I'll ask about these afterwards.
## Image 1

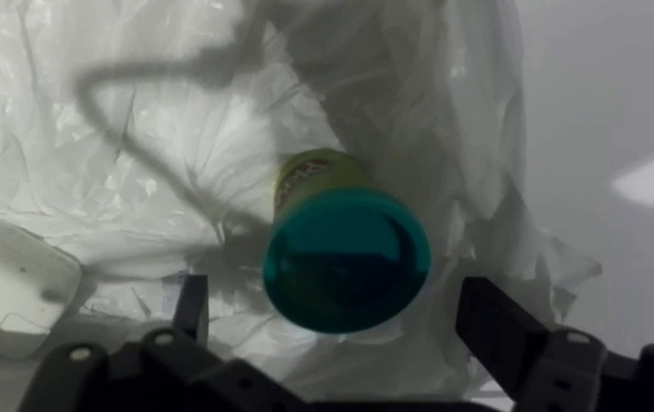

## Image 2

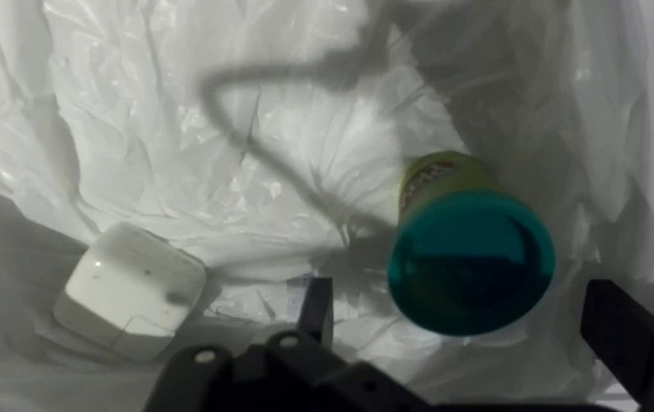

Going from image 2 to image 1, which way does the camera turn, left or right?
Right

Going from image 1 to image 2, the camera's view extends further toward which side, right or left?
Left

